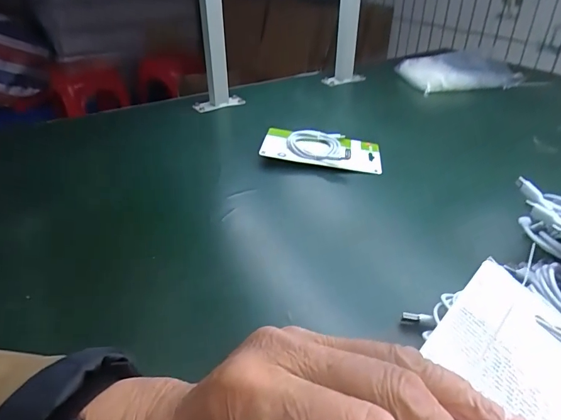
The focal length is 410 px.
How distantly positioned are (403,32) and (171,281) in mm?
1374

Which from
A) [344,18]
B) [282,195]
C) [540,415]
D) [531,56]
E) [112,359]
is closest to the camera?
[540,415]

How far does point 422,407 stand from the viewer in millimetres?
134

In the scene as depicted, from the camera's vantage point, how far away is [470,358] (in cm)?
18.2

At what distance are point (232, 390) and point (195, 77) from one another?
209.3 cm

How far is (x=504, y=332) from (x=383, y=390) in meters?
0.10

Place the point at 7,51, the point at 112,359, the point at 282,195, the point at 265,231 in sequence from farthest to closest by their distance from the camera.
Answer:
the point at 7,51, the point at 265,231, the point at 282,195, the point at 112,359

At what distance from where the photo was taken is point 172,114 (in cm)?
79.7

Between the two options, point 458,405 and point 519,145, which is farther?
point 519,145

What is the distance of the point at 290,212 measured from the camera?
0.64m

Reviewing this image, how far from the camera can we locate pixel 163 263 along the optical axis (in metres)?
0.71

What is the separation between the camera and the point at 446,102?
2.595 feet

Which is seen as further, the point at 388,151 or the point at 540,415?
the point at 388,151

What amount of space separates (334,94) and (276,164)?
304 mm

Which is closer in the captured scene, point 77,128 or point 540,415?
point 540,415

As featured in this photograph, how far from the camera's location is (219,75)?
0.76 m

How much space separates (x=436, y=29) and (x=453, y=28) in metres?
0.07

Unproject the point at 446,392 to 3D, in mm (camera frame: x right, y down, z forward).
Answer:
(59, 65, 147)

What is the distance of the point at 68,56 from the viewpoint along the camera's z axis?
2.26m

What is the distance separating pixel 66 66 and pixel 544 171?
2264mm

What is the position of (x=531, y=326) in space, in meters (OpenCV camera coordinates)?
(0.125, 0.058, 0.205)

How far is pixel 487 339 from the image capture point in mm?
192

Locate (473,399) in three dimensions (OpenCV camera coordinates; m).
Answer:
(0.069, 0.068, 0.148)
